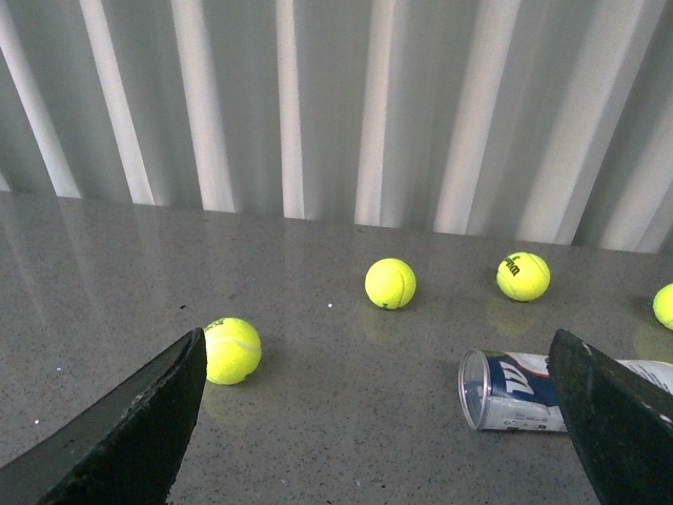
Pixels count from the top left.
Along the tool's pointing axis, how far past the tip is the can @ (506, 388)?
182 mm
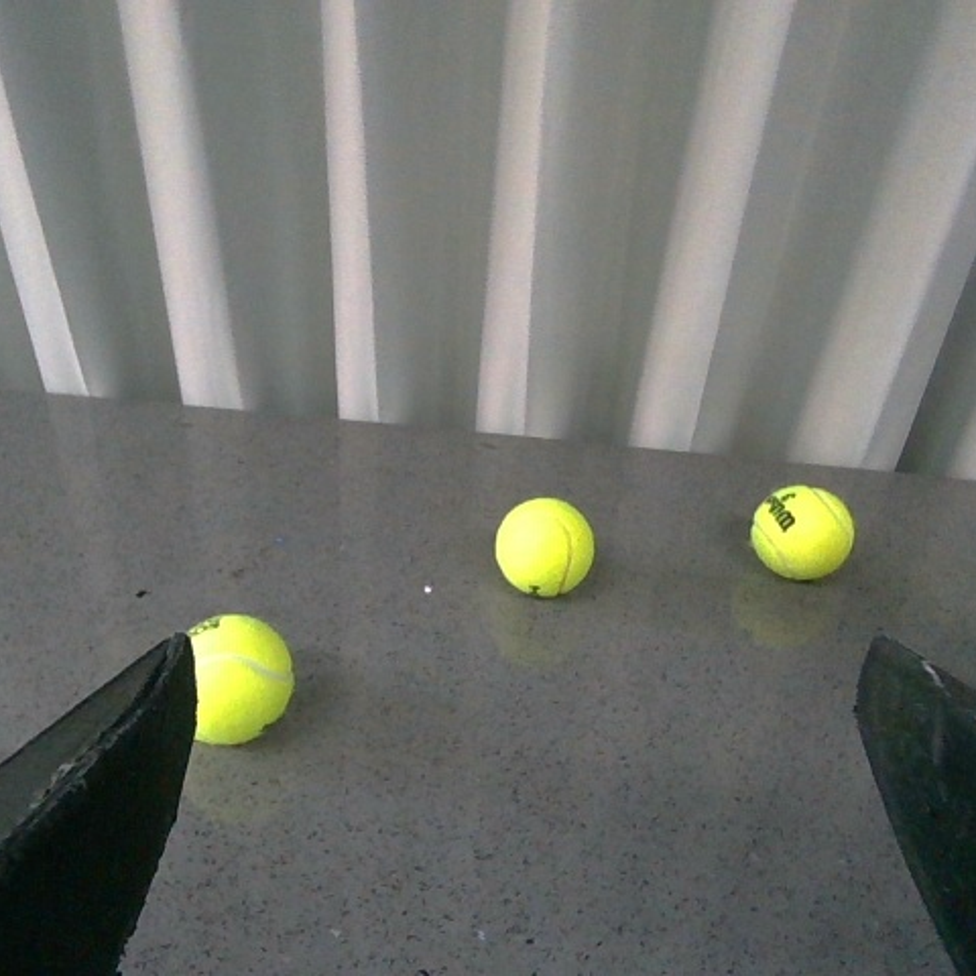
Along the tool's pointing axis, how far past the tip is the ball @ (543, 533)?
369 mm
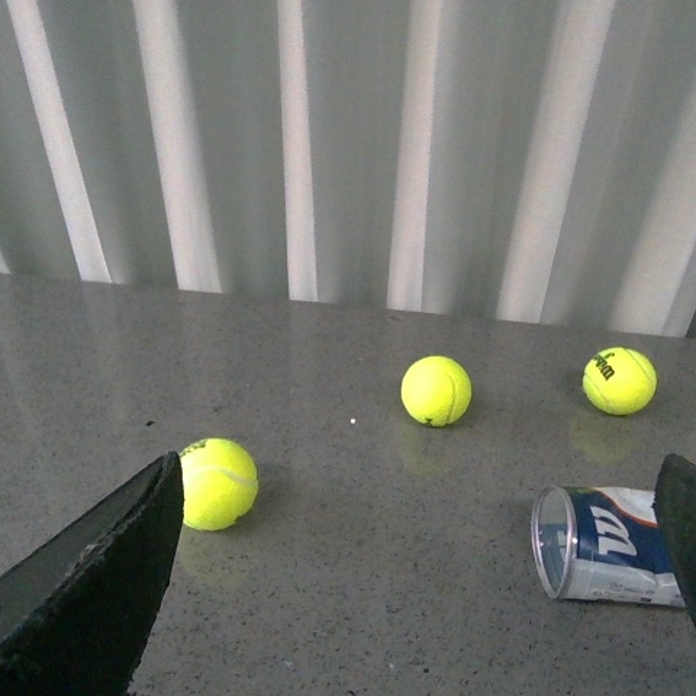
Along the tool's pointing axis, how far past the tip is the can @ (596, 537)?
181 mm
